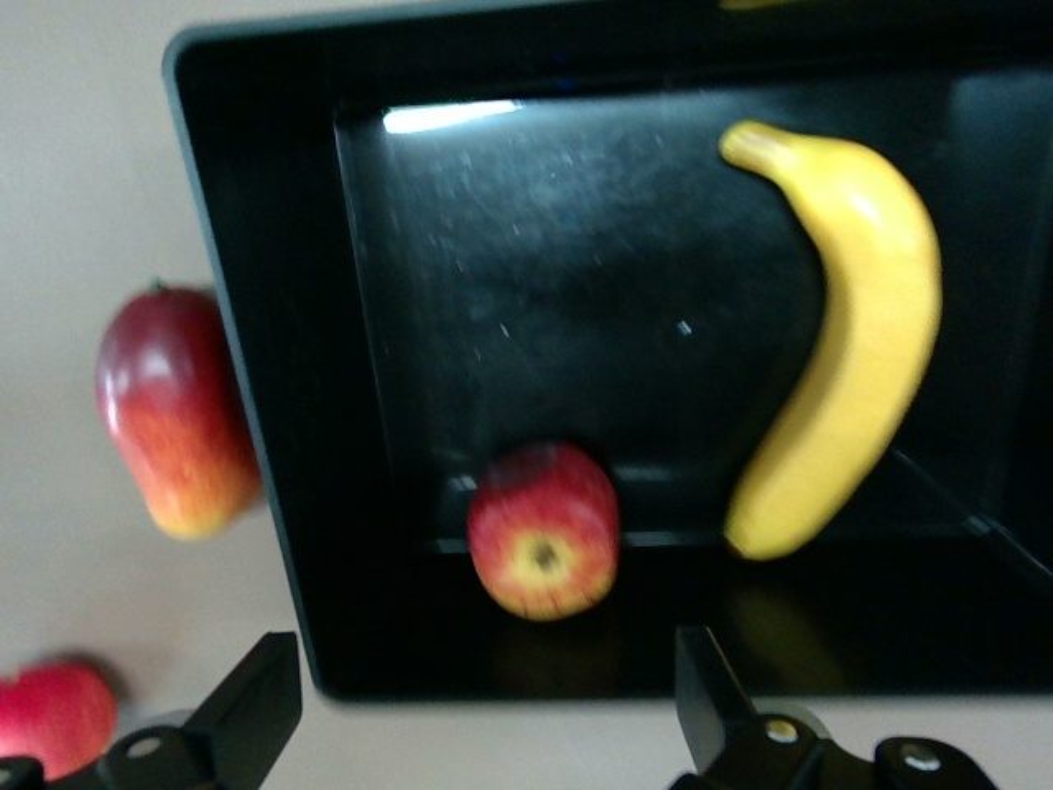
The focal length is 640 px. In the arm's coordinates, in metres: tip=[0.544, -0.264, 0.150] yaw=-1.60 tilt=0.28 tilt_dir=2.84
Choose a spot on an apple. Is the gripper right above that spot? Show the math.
Apple: pixel (543, 511)
Where the gripper would land: (534, 415)
Gap right in the image ≈ 0.007 m
Gap up in the image ≈ -0.017 m
Image right, in the arm's axes = (cos(yaw), sin(yaw)) = (cos(-1.60), sin(-1.60)) = (-0.029, -1.000)
Image up, in the arm's axes = (-sin(yaw), cos(yaw)) = (1.000, -0.029)
Move = gap right × image right + gap up × image up = 0.007 × (-0.029, -1.000) + (-0.017) × (1.000, -0.029) = (-0.017, -0.007) m
Target = tip + move = (0.544, -0.264) + (-0.017, -0.007) = (0.527, -0.271) m
Length of the move = √((-0.017)² + (-0.007)²) = 0.018 m
Lined up (within 0.02 m)? 0.018 < 0.02, so yes
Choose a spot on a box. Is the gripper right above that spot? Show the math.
Box: pixel (487, 242)
Where the gripper would land: (534, 415)
Gap right in the image ≈ -0.019 m
Gap up in the image ≈ 0.083 m
Image right, in the arm's axes = (cos(yaw), sin(yaw)) = (cos(-1.60), sin(-1.60)) = (-0.029, -1.000)
Image up, in the arm's axes = (-sin(yaw), cos(yaw)) = (1.000, -0.029)
Move = gap right × image right + gap up × image up = -0.019 × (-0.029, -1.000) + 0.083 × (1.000, -0.029) = (0.084, 0.017) m
Target = tip + move = (0.544, -0.264) + (0.084, 0.017) = (0.628, -0.247) m
Length of the move = √(0.084² + 0.017²) = 0.086 m
Lined up (within 0.02 m)? 0.086 ≥ 0.02, so no
